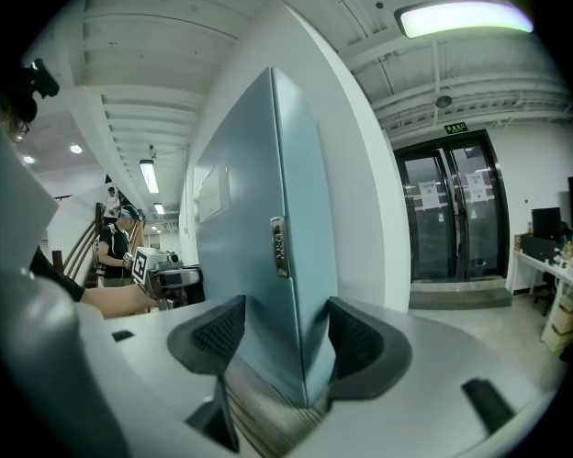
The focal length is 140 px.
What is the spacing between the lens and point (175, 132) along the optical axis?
1360mm

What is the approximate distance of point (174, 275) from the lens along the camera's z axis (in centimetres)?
20.2

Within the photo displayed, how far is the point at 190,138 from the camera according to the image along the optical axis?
1.55 m

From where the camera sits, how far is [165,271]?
0.20 metres

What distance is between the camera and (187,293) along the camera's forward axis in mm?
231

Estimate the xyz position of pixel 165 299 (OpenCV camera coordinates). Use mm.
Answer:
(-248, 145, 212)

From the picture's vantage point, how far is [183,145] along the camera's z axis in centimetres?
165.5

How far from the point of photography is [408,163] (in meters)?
1.82

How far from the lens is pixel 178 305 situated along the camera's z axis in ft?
0.73

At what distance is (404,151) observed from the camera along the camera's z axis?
1.81 m
